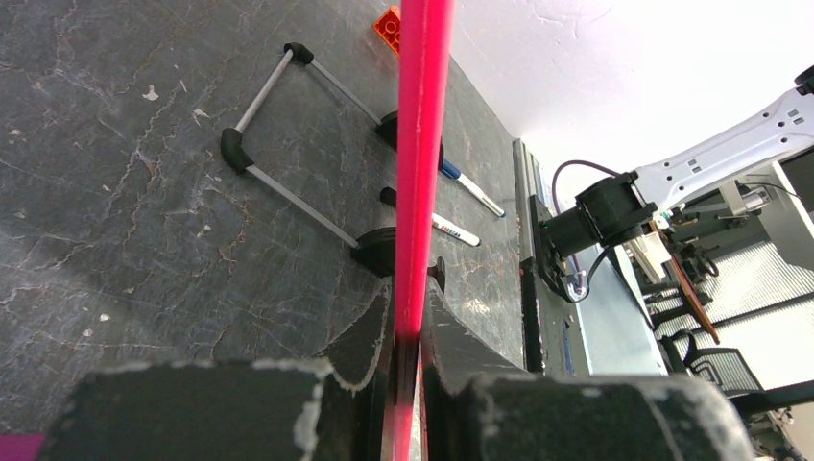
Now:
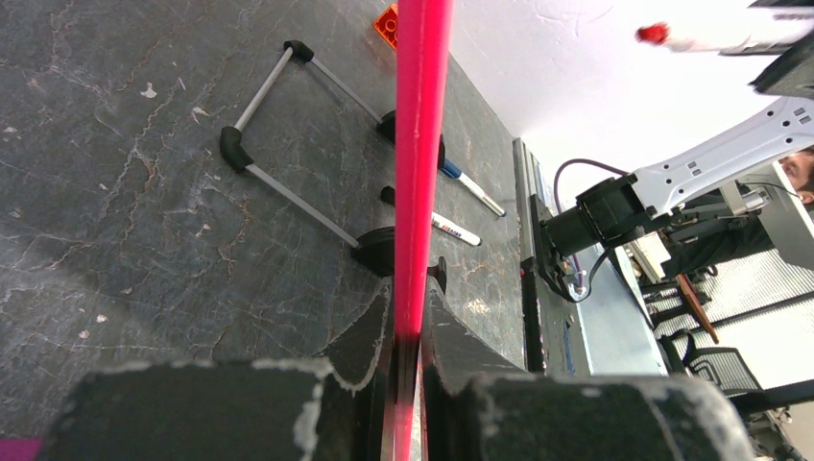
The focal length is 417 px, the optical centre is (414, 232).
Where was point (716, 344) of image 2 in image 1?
[717, 344]
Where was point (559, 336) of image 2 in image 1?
[558, 336]
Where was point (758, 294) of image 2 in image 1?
[759, 294]
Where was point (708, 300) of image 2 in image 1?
[709, 300]
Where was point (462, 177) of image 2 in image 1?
[461, 177]
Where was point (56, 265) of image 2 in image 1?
[60, 265]
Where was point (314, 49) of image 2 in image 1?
[314, 51]
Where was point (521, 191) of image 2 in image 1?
[521, 192]
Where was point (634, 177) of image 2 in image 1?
[635, 174]
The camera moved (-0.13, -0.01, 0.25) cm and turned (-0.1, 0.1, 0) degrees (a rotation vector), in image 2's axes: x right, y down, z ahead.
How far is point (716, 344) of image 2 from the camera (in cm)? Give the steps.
Match in image 1: (717, 344)
Lens distortion: small
Corrected for the turn = (717, 344) rotated by (0.1, -0.1, 0) degrees = (716, 343)
Shift in y = 343 - 344 = -1 px, too small to triangulate
Estimated depth ≈ 337.7 cm
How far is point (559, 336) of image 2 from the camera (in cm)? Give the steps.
Match in image 1: (558, 336)
Lens distortion: small
Corrected for the turn = (558, 336) rotated by (0.1, -0.1, 0) degrees = (557, 335)
Shift in x = 557 - 559 = -2 px, too small to triangulate
Estimated depth ≈ 48.6 cm
